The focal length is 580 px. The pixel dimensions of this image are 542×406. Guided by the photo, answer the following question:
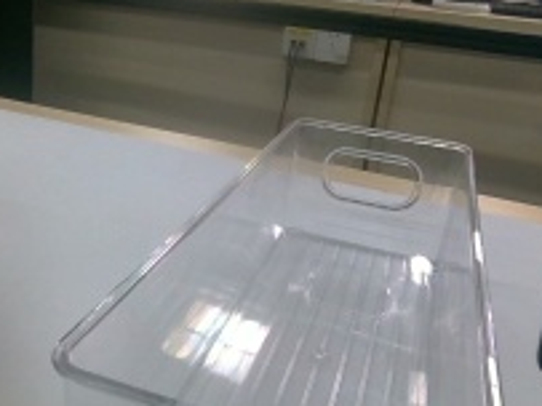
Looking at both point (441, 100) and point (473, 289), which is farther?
point (441, 100)

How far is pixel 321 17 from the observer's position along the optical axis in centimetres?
115.3

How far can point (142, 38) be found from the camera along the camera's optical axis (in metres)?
1.614

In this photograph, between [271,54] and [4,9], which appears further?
[271,54]

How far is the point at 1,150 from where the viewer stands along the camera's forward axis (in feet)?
1.471

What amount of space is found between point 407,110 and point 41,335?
4.565 feet

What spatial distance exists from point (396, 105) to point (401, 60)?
11.4cm

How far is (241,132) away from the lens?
1.635 m

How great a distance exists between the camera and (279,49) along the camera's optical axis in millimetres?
1529

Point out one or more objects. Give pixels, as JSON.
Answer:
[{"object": "clear plastic oblong bin", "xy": [335, 300]}]

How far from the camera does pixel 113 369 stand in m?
0.159

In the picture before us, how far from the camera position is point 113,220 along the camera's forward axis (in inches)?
14.19

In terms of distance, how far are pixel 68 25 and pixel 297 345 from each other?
1634 mm

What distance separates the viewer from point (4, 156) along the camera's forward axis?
44.1 cm

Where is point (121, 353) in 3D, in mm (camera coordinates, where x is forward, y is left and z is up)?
(163, 43, -44)

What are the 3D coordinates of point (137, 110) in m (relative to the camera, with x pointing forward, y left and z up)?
(1.700, 0.399, 0.274)

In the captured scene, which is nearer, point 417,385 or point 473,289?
point 473,289

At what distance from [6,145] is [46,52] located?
4.576ft
